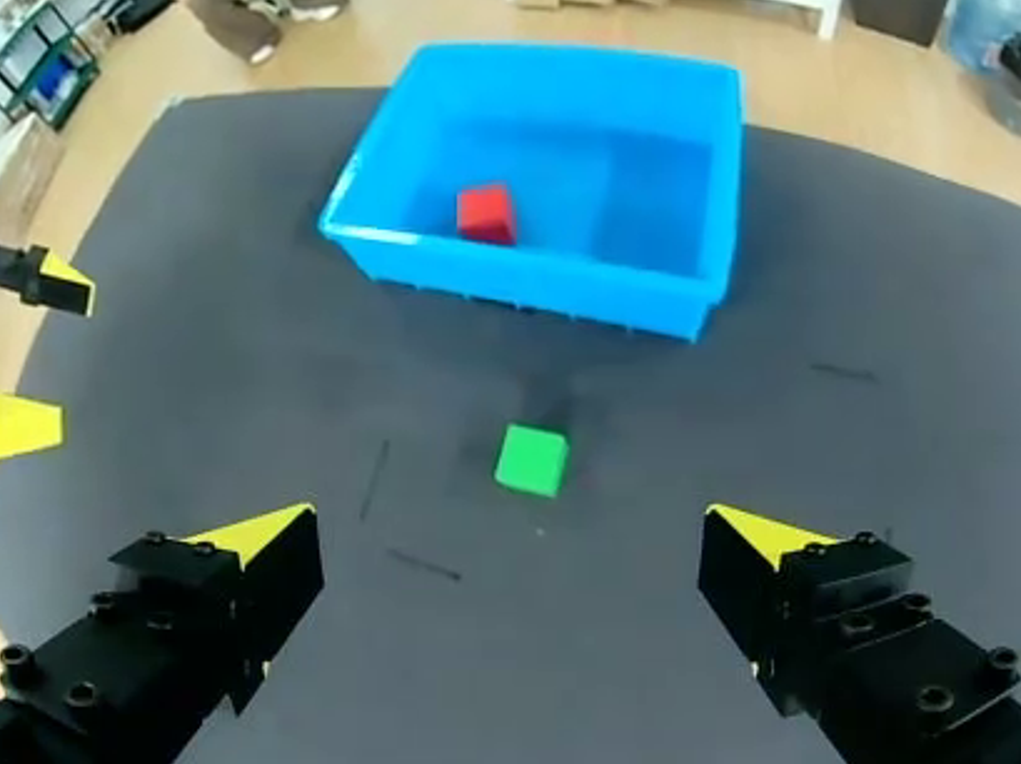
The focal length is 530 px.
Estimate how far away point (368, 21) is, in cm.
173.3
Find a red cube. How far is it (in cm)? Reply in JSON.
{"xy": [483, 205], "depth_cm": 32.1}
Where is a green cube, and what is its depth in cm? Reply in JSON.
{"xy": [532, 463], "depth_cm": 25.9}
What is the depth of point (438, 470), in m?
0.294
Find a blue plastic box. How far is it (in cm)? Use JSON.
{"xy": [610, 143], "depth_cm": 36.1}
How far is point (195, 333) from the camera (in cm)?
36.1
